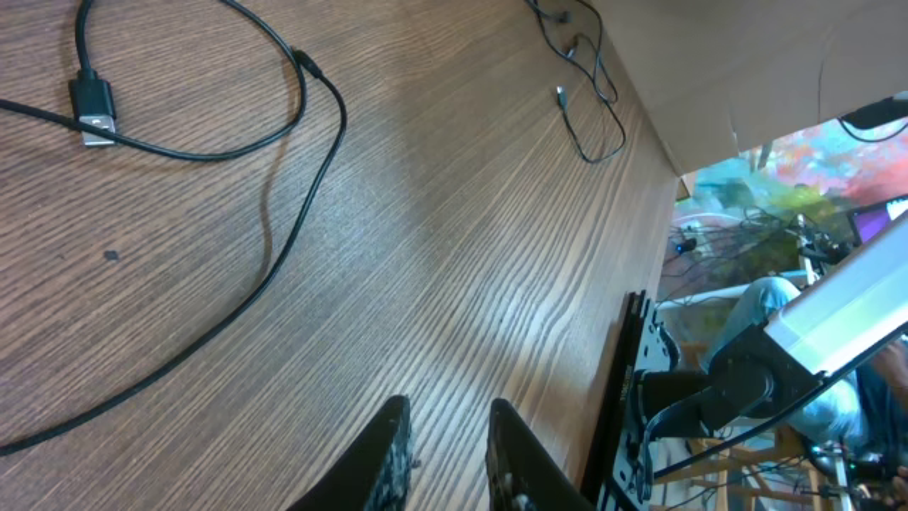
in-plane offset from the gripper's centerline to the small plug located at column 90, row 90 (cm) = left by 16.1; up by 5.0
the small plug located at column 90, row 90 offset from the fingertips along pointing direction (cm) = 14.2
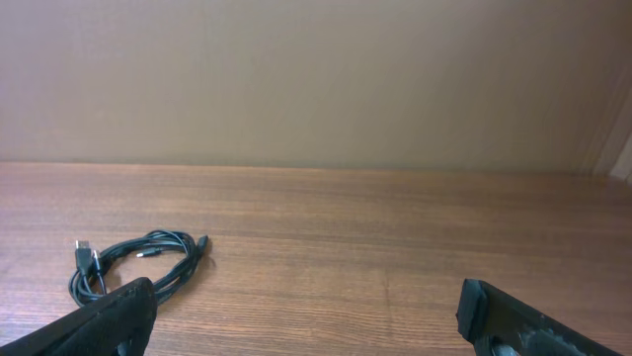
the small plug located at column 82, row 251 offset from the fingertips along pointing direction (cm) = 21.4
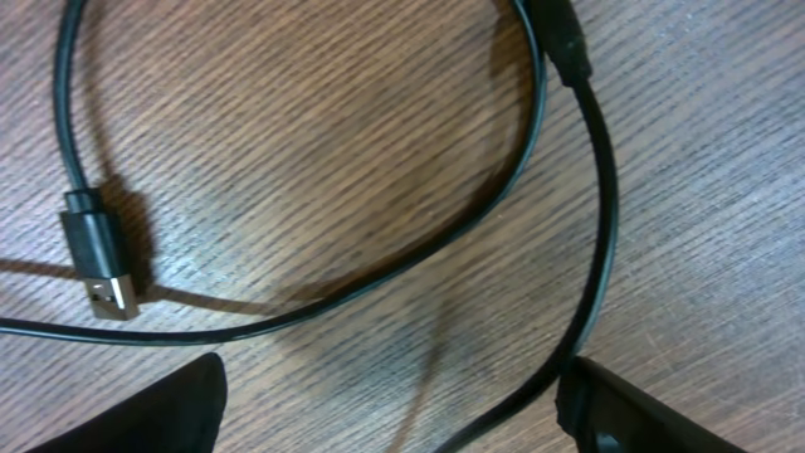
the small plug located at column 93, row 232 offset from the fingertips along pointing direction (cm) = 1.7
